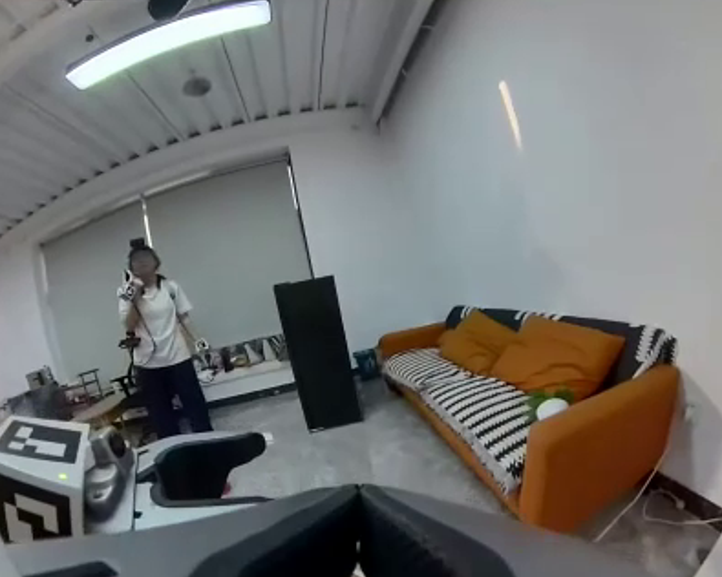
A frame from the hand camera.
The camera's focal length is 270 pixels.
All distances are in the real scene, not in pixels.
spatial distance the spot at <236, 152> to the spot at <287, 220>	0.97 m
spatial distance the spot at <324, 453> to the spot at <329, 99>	3.37 m
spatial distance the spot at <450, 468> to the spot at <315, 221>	2.70 m
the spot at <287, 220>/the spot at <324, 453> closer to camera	the spot at <324, 453>
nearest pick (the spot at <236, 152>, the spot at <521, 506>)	the spot at <521, 506>
